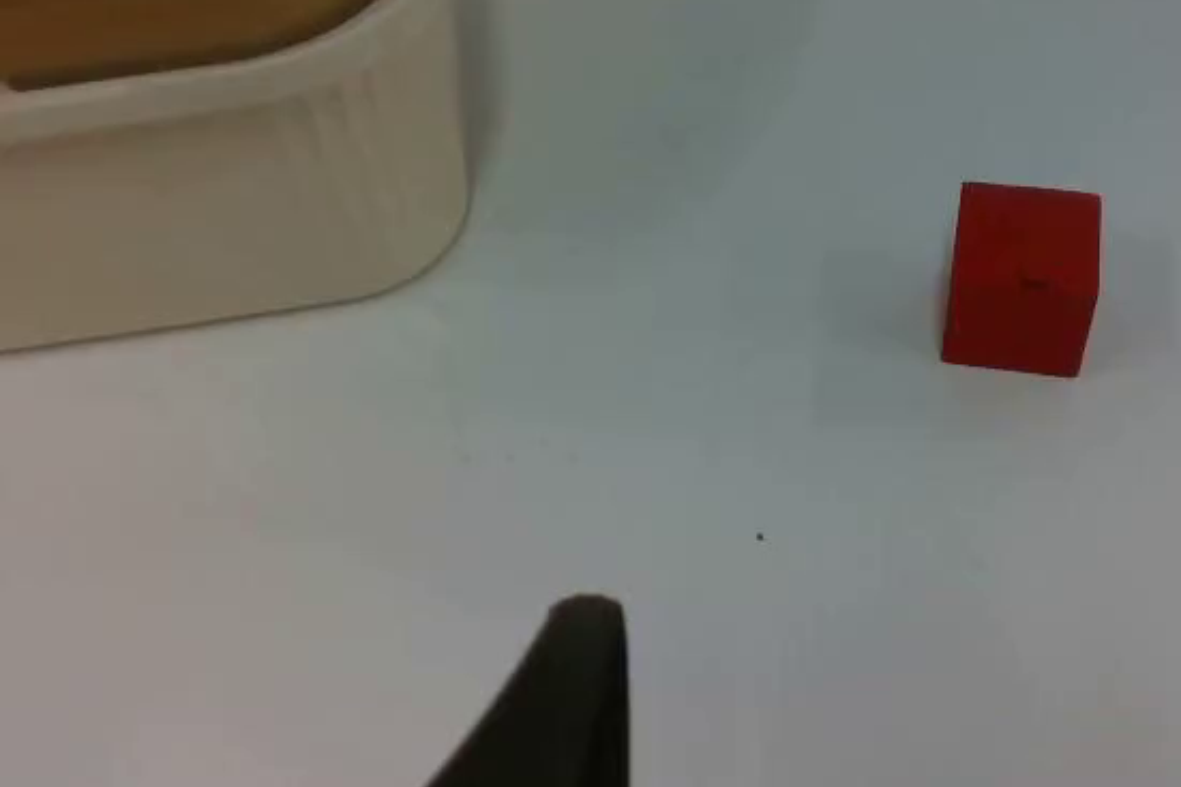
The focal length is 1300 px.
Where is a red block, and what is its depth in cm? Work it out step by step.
Location: (1025, 254)
Endpoints: (1015, 369), (1036, 190)
Apparent span = sqrt((1036 - 1015)^2 + (369 - 190)^2) = 180 px
Physical span ≈ 6.4 cm
Distance = focal length * physical span / apparent span = 1300 * 6.4 / 180 = 46.2 cm
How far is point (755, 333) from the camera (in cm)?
49.4
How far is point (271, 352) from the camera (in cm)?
50.4
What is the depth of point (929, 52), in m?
0.601
